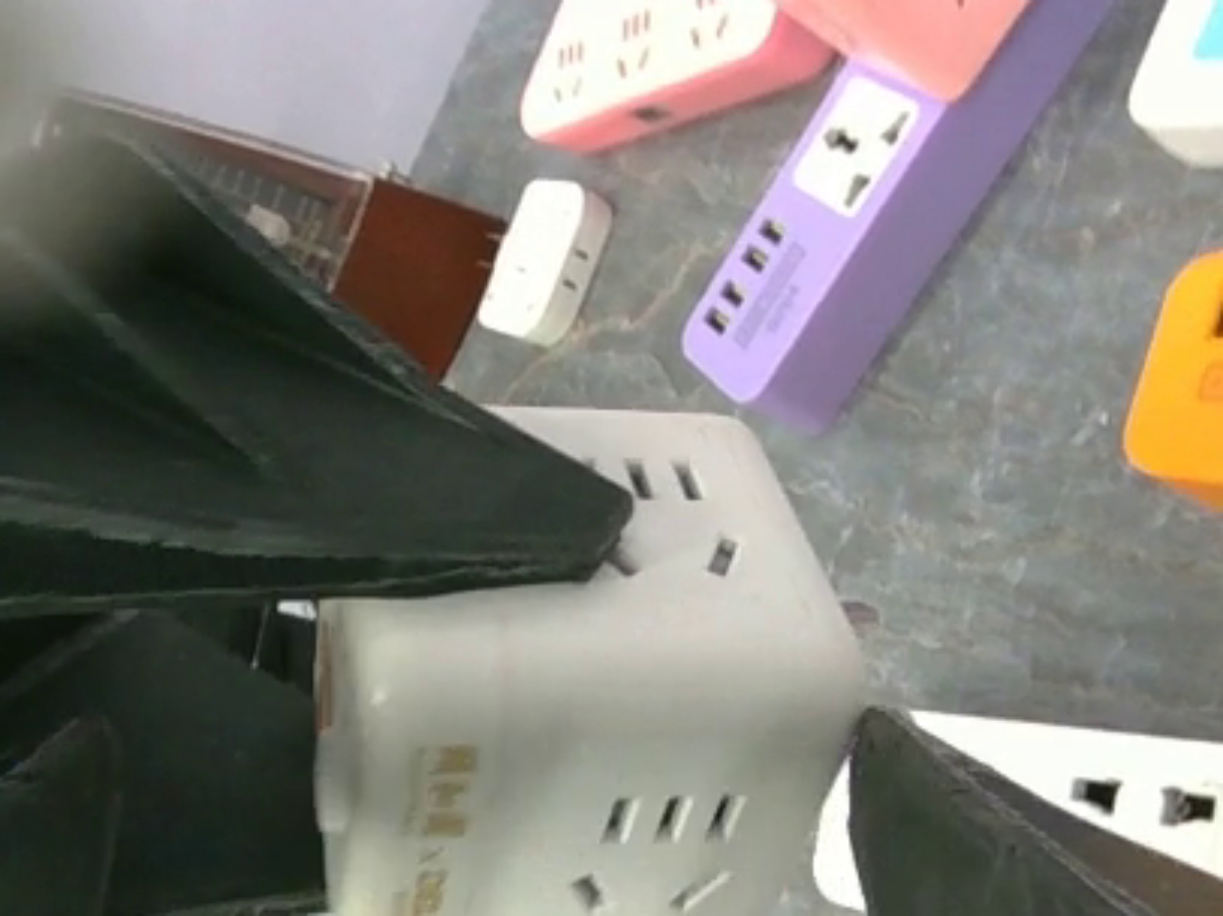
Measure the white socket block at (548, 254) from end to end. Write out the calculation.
True span ≈ 6.7 cm
Endpoints: (518, 339), (574, 183)
Apparent span = √((574 − 518)² + (339 − 183)²) = 166 px
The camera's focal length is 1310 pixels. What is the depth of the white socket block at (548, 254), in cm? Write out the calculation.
Distance = focal length × true span ÷ apparent span = 1310 × 6.7 ÷ 166 = 52.9 cm
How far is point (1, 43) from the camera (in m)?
0.652
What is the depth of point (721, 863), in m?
0.155
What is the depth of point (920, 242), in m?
0.369
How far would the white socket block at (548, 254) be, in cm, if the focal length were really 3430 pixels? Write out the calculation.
Distance = focal length × true span ÷ apparent span = 3430 × 6.7 ÷ 166 = 138.4 cm
